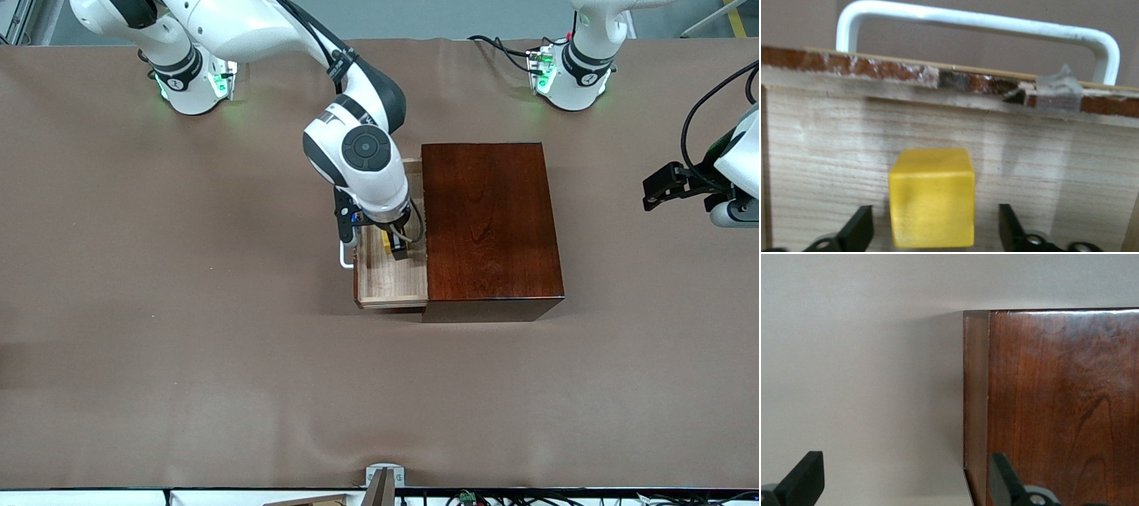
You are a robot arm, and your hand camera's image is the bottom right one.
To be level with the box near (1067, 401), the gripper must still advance 21.3 centimeters.
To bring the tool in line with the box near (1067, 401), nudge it right.
